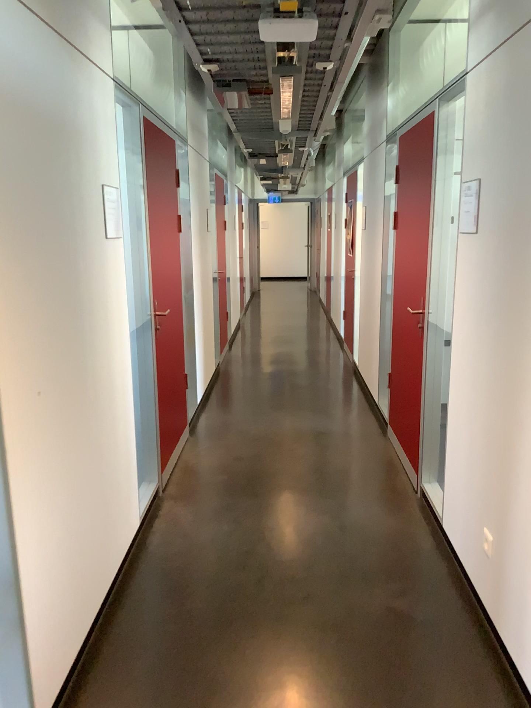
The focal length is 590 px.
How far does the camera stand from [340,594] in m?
2.49

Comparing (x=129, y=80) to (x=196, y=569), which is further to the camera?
(x=129, y=80)

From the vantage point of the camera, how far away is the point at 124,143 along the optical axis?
2.79 meters

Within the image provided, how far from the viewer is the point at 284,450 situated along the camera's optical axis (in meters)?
4.10

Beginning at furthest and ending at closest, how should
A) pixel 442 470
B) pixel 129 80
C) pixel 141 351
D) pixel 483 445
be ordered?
pixel 129 80
pixel 141 351
pixel 442 470
pixel 483 445

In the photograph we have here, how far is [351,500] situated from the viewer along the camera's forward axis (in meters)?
3.34

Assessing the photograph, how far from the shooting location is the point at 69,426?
197 centimetres

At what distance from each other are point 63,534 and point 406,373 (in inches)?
101

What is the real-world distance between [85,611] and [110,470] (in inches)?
21.6

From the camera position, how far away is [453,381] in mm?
2404

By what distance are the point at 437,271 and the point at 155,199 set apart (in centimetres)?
165

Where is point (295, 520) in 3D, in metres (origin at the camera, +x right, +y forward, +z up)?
(0.17, 3.13, -0.92)

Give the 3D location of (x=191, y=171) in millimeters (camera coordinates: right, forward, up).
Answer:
(-594, 4773, 1411)

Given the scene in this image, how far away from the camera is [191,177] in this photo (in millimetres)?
4762

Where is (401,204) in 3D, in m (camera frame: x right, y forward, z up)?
(0.89, 3.87, 0.93)

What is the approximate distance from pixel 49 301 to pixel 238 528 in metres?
1.73

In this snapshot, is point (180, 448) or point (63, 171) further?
point (180, 448)

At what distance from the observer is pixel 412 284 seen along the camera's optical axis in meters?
3.74

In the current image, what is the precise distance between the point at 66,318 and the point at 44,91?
0.70 m

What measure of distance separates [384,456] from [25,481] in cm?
278

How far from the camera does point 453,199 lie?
2.88 metres

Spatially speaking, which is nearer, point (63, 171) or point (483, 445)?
point (63, 171)

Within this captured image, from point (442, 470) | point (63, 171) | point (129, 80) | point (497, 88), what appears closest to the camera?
point (63, 171)
